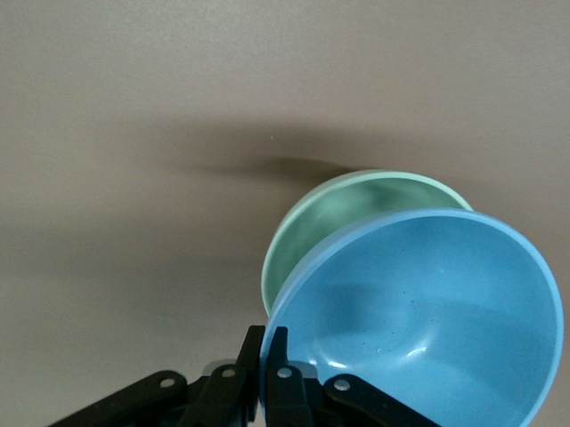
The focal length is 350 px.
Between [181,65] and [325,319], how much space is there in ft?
0.541

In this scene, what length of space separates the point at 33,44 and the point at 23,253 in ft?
0.441

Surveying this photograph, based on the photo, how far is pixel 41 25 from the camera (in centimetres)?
18.1

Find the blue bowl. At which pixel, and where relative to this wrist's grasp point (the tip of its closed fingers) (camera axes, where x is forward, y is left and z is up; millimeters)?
(427, 321), offset (27, -88, 4)

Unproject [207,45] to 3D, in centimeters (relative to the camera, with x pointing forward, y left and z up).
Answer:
(19.2, 4.5, 9.6)

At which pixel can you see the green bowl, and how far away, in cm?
[346,202], 21.8 cm

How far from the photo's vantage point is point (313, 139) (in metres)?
0.219

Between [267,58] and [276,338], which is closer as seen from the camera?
[276,338]

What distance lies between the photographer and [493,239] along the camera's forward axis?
15.8cm

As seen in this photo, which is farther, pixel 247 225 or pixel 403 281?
pixel 247 225

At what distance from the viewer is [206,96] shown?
0.666ft

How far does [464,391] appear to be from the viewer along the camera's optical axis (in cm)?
17.9

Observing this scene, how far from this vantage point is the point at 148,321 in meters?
0.266

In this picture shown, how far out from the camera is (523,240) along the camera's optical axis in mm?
145

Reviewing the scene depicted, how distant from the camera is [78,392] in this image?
290 millimetres

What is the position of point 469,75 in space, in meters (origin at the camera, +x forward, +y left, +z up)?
(0.212, -0.113, 0.088)

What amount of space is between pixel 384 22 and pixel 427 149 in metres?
0.083

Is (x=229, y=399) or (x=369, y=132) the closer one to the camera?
(x=229, y=399)

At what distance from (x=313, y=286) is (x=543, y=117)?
0.192 m
